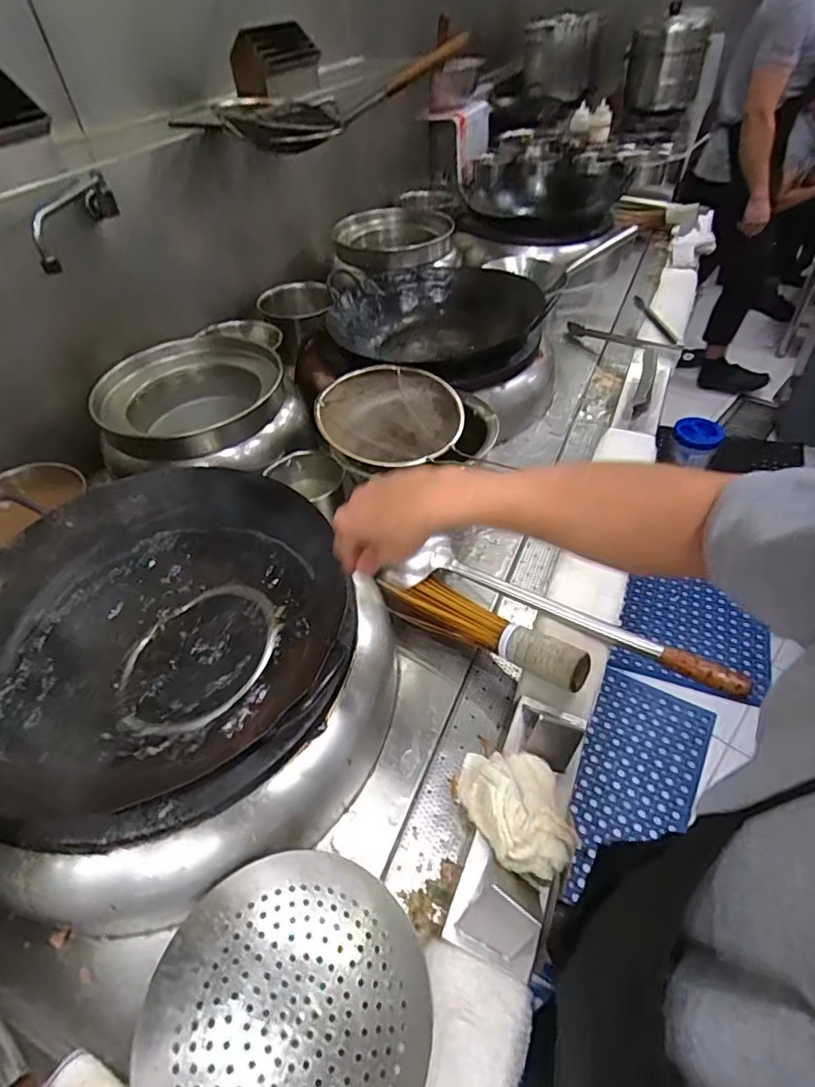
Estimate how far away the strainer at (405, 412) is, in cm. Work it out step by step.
Edges: (318, 434), (496, 415)
Actual size parallel to the image plane: about 29.8 cm
Size in the image = sqrt((496 - 318)^2 + (434 - 415)^2) = 179 px
Focal length: about 550 px
Depth = focal length * actual size / size in the image = 550 * 29.8 / 179 = 91.6 cm
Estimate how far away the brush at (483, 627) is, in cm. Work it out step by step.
Edges: (376, 579), (586, 681)
Actual size parallel to the image plane: about 29.8 cm
Size in the image = sqrt((586 - 376)^2 + (681 - 579)^2) = 233 px
Depth = focal length * actual size / size in the image = 550 * 29.8 / 233 = 70.3 cm
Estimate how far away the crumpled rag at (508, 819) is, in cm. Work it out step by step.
Edges: (467, 754), (554, 881)
Actual size parallel to the image plane: about 14.9 cm
Size in the image = sqrt((554 - 467)^2 + (881 - 754)^2) = 154 px
Depth = focal length * actual size / size in the image = 550 * 14.9 / 154 = 53.2 cm
